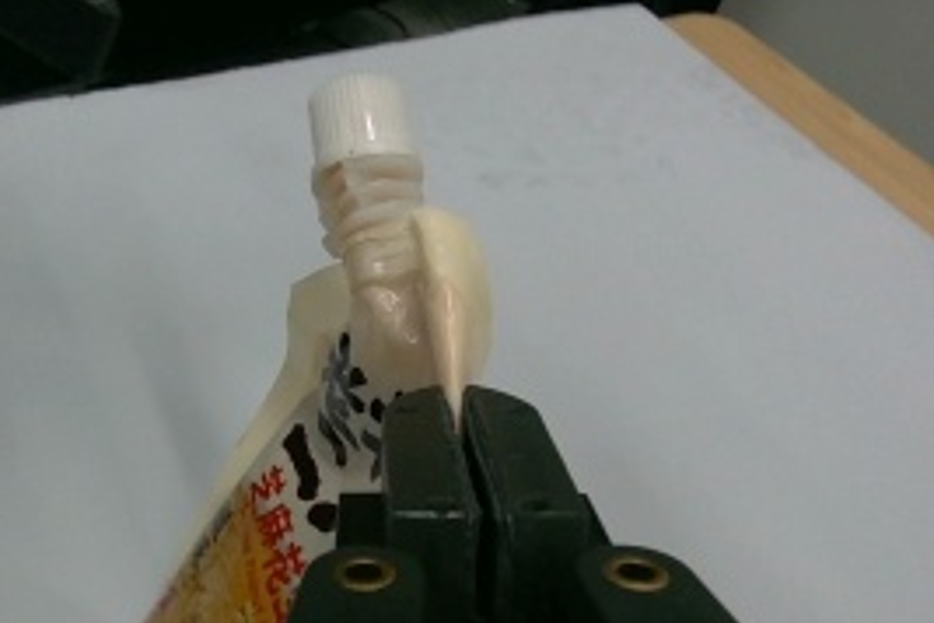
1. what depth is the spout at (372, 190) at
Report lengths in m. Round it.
0.12 m.
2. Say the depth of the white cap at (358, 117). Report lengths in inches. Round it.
5 in.
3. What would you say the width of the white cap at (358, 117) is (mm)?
16 mm.
